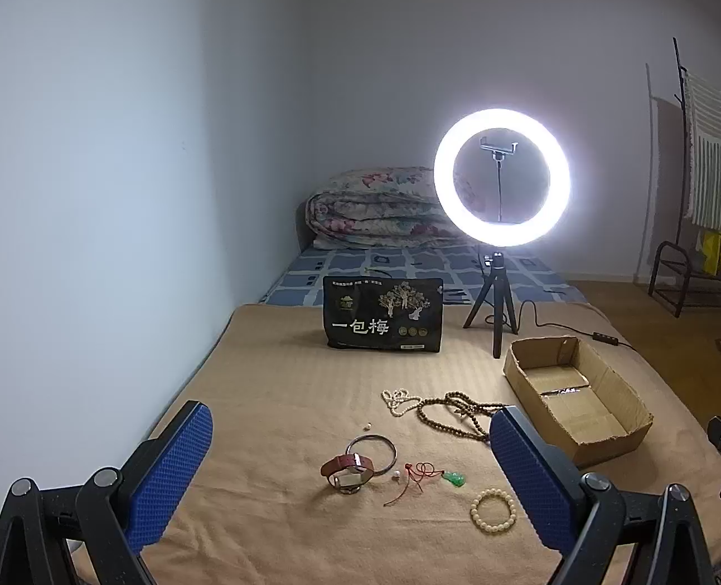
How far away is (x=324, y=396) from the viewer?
0.55m

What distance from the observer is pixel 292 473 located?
0.40 metres

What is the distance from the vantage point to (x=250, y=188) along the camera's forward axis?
3.021ft

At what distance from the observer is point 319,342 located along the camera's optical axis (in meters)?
0.71

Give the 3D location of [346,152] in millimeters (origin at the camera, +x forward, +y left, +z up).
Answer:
(1713, 69, 743)

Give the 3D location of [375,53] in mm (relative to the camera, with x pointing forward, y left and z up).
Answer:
(1471, -90, 1247)

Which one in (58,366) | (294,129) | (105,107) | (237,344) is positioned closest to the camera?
(58,366)

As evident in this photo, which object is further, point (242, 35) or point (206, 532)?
point (242, 35)

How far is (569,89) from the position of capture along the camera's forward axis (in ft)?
4.75

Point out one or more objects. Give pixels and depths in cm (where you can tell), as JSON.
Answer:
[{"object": "folded floral quilt", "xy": [374, 209], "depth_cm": 137.2}, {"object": "red-strapped watch", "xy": [347, 468]}, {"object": "tan blanket", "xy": [291, 544], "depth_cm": 30.2}, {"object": "green pendant", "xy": [453, 479], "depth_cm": 38.0}, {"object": "lit ring light", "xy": [502, 177]}, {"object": "thin metal bangle", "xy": [377, 452]}]

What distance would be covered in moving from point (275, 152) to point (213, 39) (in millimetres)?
515

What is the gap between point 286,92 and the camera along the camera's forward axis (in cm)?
117.1

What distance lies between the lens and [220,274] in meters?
0.76

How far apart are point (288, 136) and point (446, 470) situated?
1247mm

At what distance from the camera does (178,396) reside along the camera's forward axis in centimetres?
53.2

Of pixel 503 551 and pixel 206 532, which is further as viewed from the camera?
pixel 206 532

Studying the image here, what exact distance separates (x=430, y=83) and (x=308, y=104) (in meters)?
0.64

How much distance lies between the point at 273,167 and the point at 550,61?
166.7 cm
